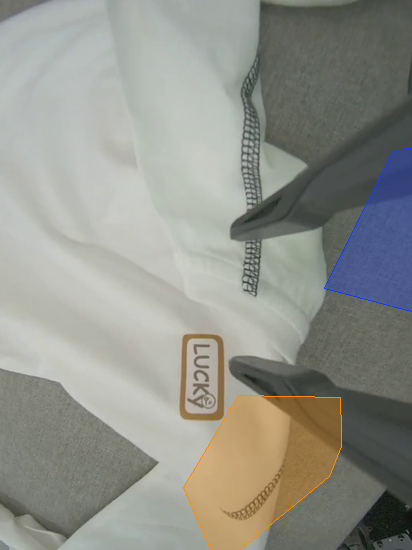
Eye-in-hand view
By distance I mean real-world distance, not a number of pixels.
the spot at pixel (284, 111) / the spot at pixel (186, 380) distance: 156 millimetres
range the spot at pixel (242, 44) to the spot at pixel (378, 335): 165 millimetres
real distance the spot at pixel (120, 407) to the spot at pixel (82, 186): 142 millimetres
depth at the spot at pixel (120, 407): 191 millimetres
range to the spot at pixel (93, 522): 220 millimetres
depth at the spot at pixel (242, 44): 160 millimetres
